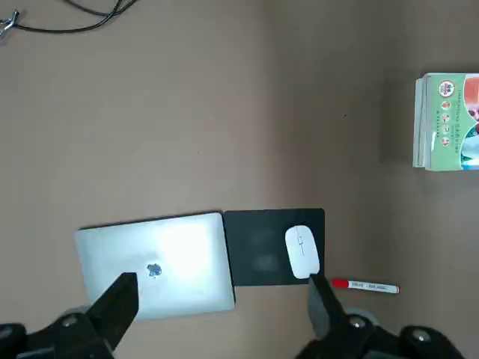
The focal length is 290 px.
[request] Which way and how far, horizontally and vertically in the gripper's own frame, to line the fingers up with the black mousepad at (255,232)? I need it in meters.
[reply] 0.03 meters right, then 0.10 meters down
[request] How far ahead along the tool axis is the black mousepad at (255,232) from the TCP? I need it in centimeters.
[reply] roughly 43 centimeters
